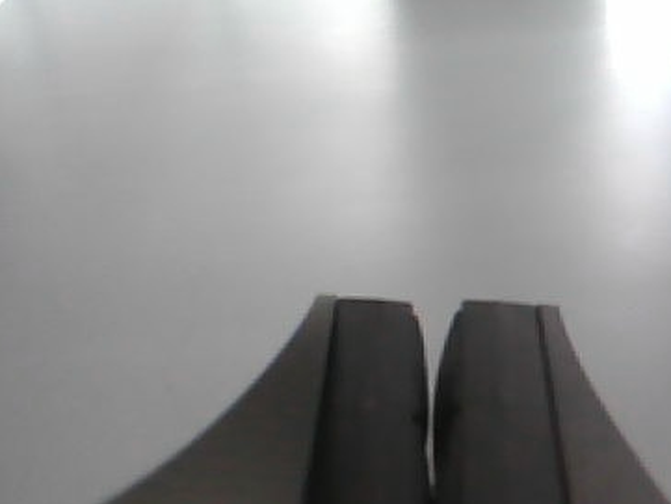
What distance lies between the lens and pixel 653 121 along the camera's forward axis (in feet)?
6.953

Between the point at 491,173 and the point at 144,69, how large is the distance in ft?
3.971

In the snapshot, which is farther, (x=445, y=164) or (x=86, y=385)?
(x=445, y=164)

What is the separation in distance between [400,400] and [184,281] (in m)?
1.669

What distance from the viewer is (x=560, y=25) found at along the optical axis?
2722mm

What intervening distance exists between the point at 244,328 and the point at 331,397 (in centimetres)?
152.2

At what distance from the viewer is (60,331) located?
5.449 ft

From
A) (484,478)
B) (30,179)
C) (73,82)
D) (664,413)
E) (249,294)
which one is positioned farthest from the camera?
(73,82)

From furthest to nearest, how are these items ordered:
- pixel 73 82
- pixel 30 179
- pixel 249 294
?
pixel 73 82 → pixel 30 179 → pixel 249 294

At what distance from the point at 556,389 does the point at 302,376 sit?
0.030 m

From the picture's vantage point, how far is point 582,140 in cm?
207.7

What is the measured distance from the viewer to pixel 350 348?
0.115 metres

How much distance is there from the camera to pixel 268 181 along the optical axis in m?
2.054

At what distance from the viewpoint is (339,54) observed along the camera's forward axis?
8.758ft

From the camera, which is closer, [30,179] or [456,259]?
[456,259]

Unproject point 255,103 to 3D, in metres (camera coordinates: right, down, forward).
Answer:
(-0.211, -0.393, 2.430)

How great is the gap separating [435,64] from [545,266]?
1040mm

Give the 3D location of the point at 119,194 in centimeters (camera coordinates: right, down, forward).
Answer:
(-47.2, -12.9, 207.0)

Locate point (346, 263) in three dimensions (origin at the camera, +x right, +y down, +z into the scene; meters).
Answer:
(0.022, 0.021, 1.746)

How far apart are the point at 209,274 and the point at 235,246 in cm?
10.0

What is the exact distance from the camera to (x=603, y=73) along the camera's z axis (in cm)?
237.8

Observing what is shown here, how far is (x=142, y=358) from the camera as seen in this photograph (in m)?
1.576

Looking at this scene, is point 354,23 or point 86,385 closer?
point 86,385
